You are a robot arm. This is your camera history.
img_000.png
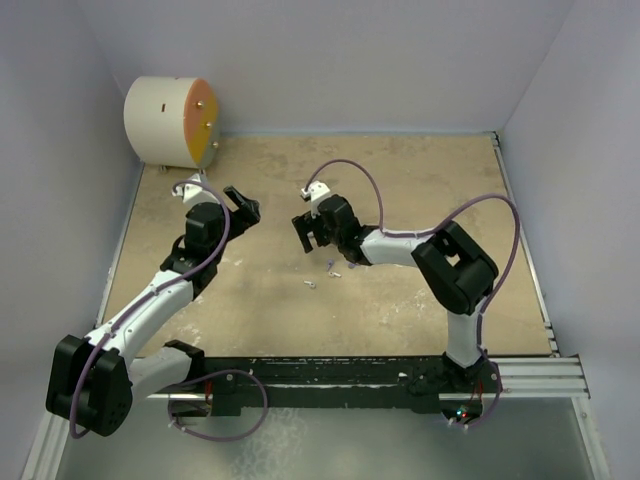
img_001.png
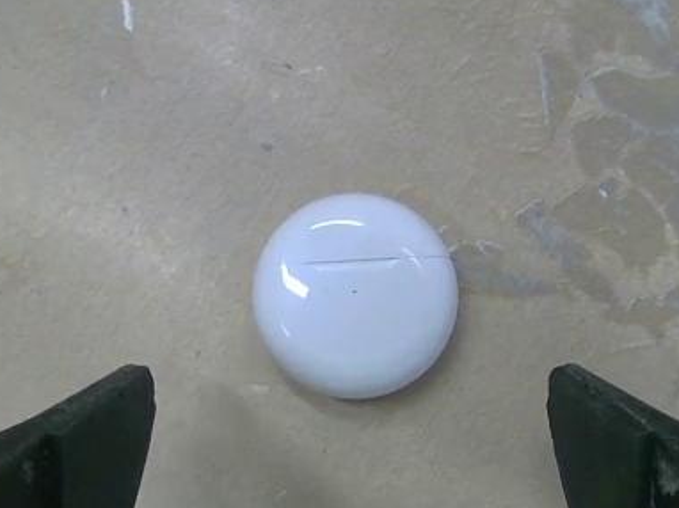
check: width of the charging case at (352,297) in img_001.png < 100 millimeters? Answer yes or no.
Yes.

